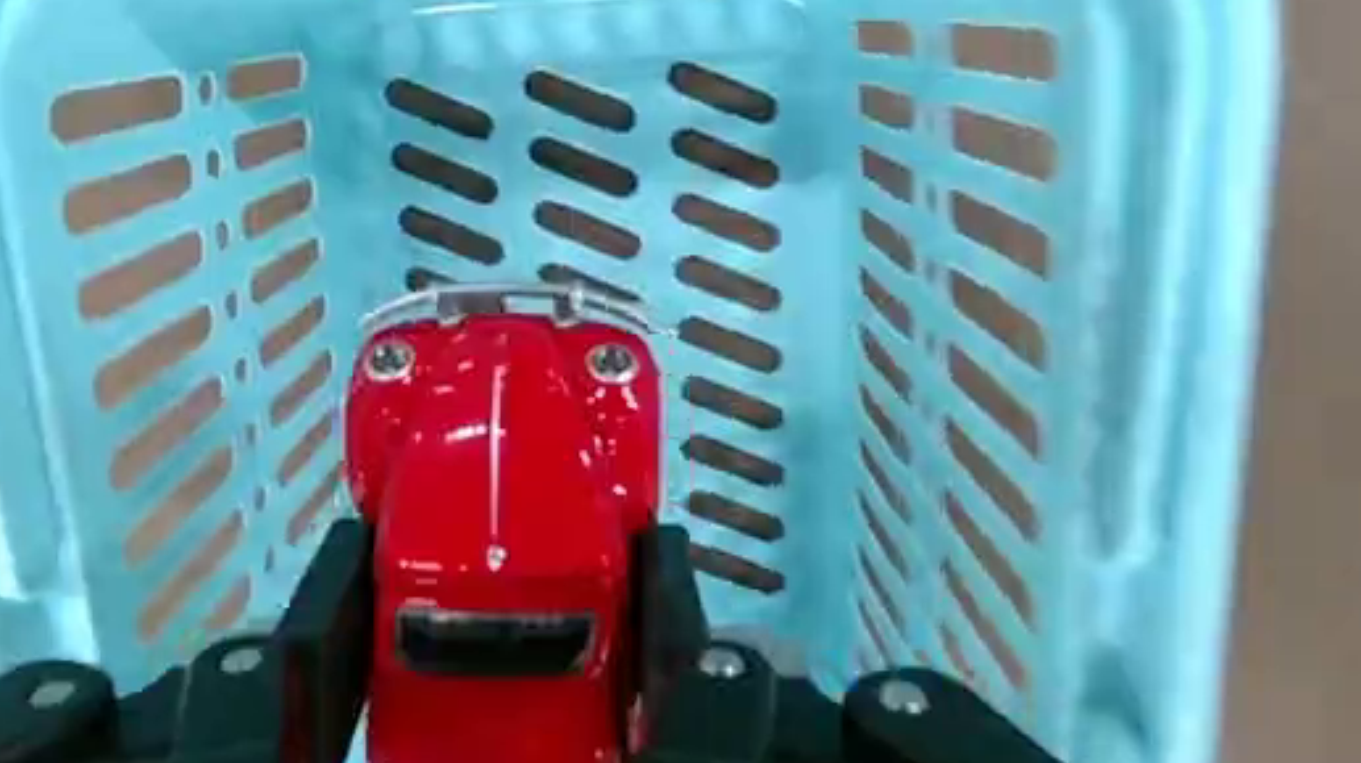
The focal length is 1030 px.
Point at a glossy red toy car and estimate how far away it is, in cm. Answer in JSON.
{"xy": [501, 427], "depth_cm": 13.8}
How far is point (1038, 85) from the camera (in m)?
0.190
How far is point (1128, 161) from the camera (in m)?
0.166
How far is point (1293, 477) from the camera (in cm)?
35.5
